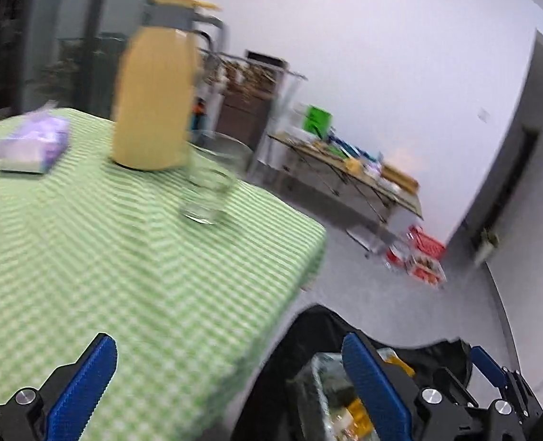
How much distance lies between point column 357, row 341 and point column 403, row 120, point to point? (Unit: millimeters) Around 2334 millimeters, point to point.
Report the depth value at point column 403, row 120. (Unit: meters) Roughly 2.037 meters.
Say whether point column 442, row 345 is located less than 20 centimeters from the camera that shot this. No
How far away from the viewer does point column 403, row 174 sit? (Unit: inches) Roughly 82.8 inches from the viewpoint.
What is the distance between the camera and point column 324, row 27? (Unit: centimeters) Maybe 199.0 centimeters.
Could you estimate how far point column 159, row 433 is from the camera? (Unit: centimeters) 15.5 centimeters, roughly.
